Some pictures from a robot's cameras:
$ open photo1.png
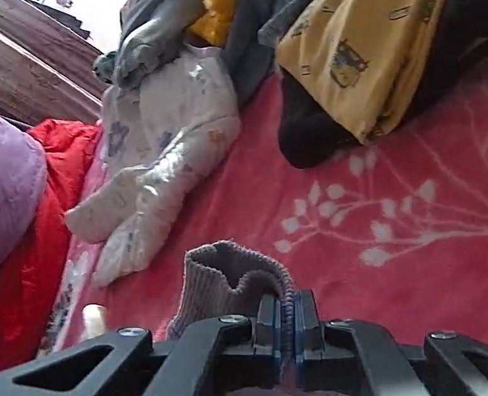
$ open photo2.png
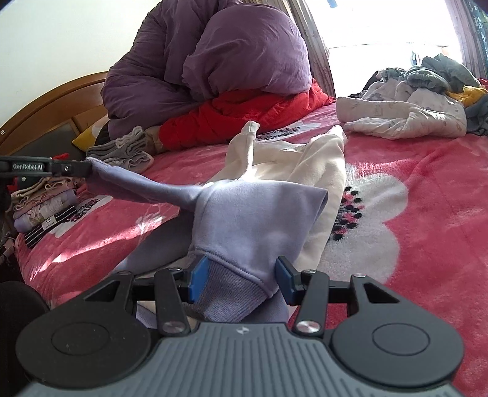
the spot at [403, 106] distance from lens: 353 millimeters
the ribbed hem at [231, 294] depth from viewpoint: 134 millimeters
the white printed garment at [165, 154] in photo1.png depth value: 463 millimeters
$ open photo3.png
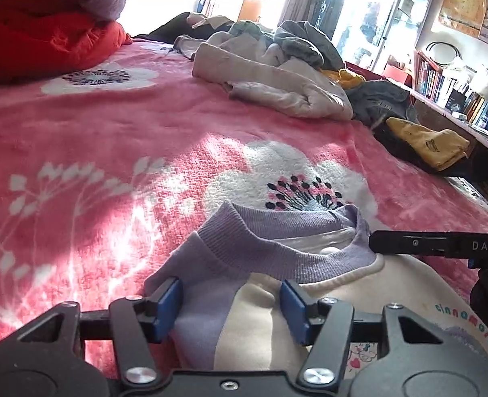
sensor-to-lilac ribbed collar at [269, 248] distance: 168 millimeters
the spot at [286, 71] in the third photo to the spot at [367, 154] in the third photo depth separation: 68 millimeters
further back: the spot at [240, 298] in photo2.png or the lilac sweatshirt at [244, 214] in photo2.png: the lilac sweatshirt at [244, 214] in photo2.png
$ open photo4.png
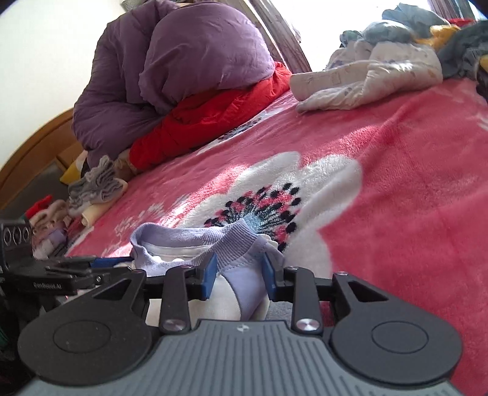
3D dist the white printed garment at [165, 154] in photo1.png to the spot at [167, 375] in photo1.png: 400 millimeters
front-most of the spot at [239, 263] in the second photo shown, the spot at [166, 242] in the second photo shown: the spot at [239, 263] in the second photo shown
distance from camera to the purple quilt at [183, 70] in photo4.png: 534 millimeters
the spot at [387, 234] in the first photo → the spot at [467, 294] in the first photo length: 69 millimeters
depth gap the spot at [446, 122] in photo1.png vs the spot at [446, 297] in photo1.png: 48 millimeters
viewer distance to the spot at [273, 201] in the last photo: 211 millimeters
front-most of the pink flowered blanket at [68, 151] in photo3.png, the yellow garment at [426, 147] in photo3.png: the pink flowered blanket
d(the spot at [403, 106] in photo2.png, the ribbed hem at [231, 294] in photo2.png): 466 millimeters
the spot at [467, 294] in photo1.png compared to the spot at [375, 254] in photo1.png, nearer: the spot at [467, 294] in photo1.png
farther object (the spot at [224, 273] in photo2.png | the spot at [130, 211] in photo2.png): the spot at [130, 211] in photo2.png
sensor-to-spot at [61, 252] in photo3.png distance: 145 millimeters
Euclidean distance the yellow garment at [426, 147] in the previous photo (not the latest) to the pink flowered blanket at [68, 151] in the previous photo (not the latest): 586 millimeters
